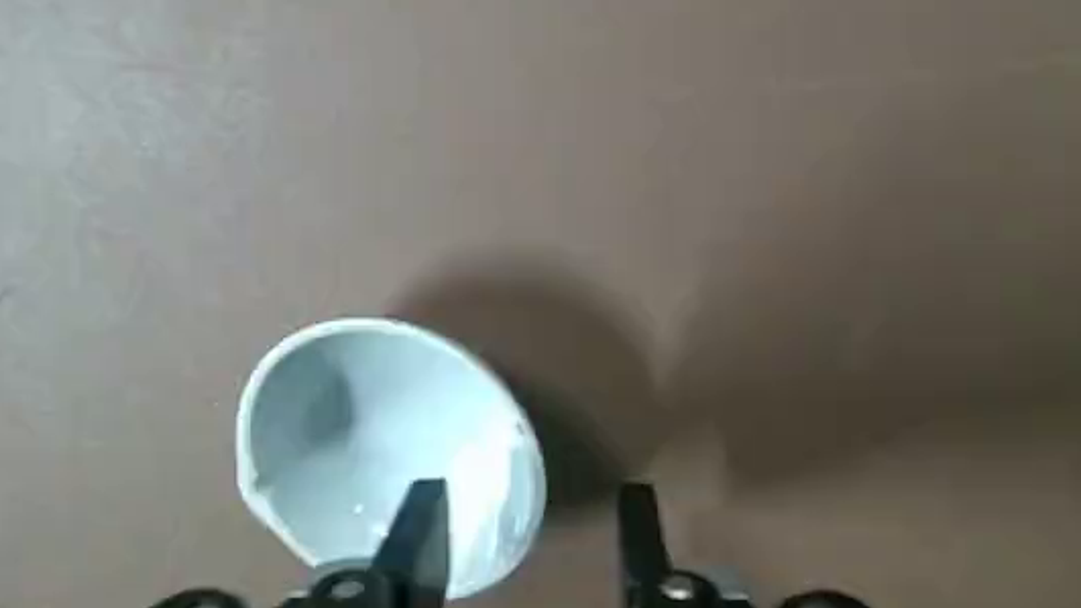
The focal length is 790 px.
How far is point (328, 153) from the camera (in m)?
0.164
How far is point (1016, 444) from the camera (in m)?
0.158
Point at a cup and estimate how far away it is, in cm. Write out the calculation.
Location: (361, 407)
Opposite edges: (236, 417), (544, 486)
Size in the image = √((544 - 236)² + (486 - 417)²) = 316 px
Real size ≈ 6.6 cm
Depth = focal length × real size / size in the image = 790 × 6.6 / 316 = 16.5 cm
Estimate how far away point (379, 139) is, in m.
0.161
